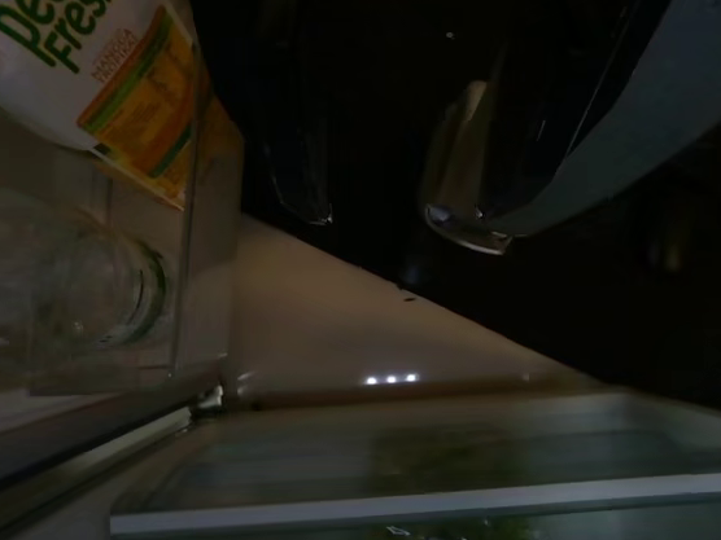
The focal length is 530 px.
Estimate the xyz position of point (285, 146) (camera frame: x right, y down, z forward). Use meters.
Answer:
(-0.011, -0.019, 0.079)

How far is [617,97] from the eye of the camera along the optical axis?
6.5cm

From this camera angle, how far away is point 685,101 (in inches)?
2.51

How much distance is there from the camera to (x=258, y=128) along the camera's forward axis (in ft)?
0.247

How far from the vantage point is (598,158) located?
8.1 cm

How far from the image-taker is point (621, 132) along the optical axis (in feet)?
0.237

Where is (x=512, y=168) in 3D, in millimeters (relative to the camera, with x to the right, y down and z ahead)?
(26, -18, 91)

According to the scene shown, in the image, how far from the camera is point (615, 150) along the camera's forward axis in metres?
0.078

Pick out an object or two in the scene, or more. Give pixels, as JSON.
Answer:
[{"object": "clear jar", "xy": [62, 292]}, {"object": "Peel Fresh carton", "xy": [81, 45]}]

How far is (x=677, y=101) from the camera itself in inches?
2.51

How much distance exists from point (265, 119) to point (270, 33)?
1.2 cm

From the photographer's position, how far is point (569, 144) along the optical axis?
7.9 centimetres
